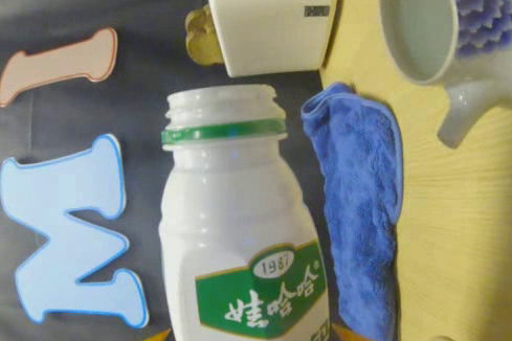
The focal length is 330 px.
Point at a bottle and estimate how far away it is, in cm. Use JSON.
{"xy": [243, 267], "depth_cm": 8.6}
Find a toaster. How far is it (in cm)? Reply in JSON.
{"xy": [269, 10], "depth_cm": 34.0}
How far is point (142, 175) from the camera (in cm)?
58.4
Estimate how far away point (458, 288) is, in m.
0.224
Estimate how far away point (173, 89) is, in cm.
57.9
